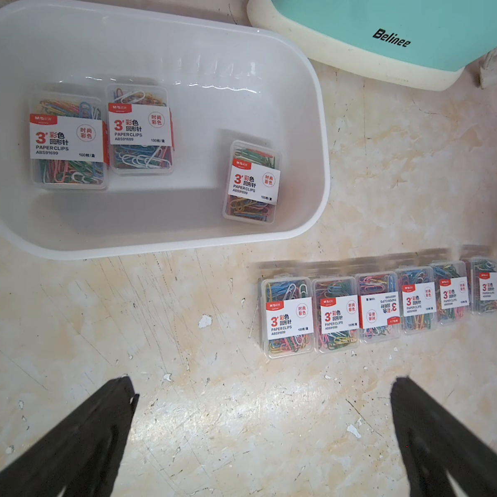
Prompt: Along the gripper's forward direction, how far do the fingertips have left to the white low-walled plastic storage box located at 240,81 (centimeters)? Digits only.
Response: 24.5

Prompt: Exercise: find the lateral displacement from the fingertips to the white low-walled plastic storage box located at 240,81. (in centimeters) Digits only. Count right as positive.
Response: -1.4

